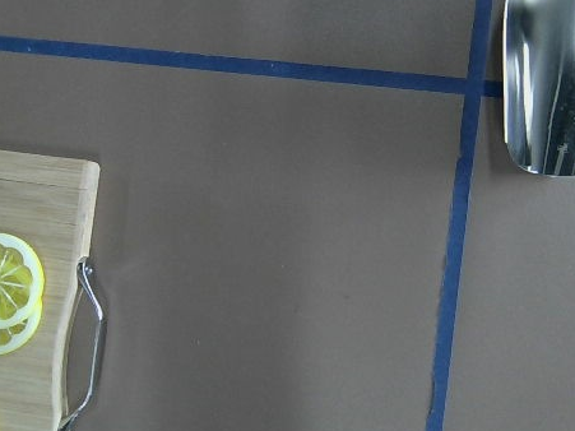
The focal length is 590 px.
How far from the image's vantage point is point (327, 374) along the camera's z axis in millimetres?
366

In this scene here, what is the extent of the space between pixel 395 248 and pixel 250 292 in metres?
0.094

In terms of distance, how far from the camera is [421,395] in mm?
362

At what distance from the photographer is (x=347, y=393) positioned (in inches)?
14.37

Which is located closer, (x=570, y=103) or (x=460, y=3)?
(x=570, y=103)

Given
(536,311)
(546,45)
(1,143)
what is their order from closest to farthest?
(546,45) → (536,311) → (1,143)

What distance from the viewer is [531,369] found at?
356 mm

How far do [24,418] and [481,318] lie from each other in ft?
0.936

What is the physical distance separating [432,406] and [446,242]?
0.326ft

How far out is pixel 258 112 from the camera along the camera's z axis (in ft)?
1.211

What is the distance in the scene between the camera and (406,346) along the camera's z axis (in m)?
0.362

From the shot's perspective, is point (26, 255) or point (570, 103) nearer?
point (570, 103)

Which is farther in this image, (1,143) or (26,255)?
(1,143)

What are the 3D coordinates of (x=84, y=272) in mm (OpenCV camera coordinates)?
(-126, 35, 365)

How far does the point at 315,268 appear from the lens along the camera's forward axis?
0.367 m

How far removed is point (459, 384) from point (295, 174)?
0.532 ft

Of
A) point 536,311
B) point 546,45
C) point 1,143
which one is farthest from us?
point 1,143

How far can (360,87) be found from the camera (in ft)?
1.194

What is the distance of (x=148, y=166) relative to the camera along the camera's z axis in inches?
14.73

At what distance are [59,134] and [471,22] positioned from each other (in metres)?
0.269

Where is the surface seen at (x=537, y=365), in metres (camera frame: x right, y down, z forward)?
(0.150, 0.090, 0.356)

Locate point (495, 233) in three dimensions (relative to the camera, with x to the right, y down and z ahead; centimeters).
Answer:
(12.6, 1.1, 35.8)

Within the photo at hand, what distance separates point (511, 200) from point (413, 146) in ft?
0.221
